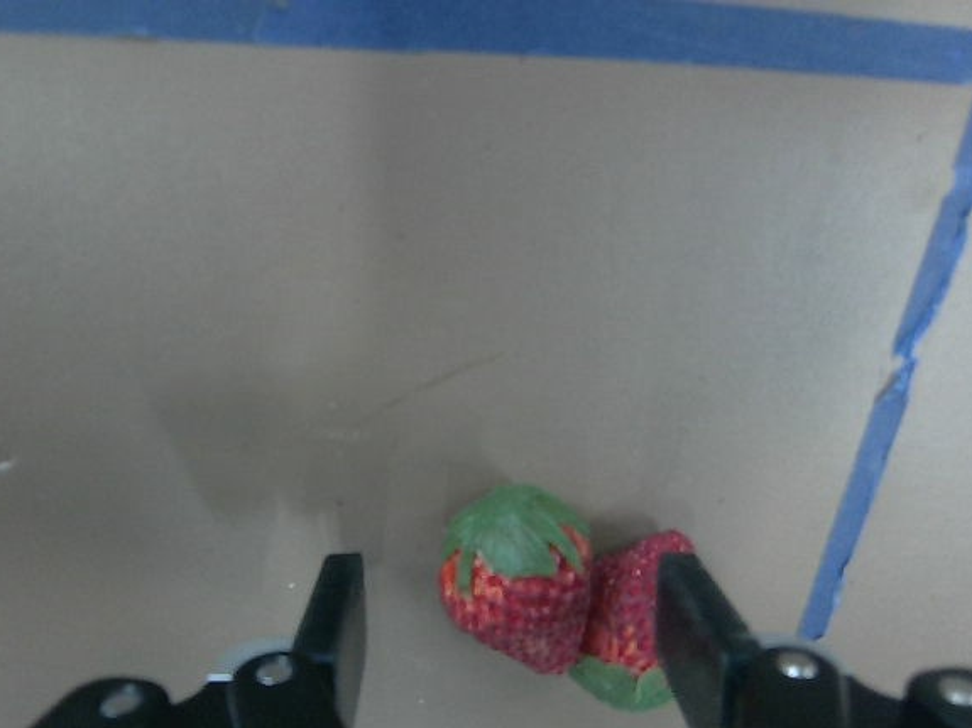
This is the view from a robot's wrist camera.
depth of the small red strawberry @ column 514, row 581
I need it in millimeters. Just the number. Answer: 145
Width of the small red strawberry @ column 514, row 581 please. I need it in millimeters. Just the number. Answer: 29
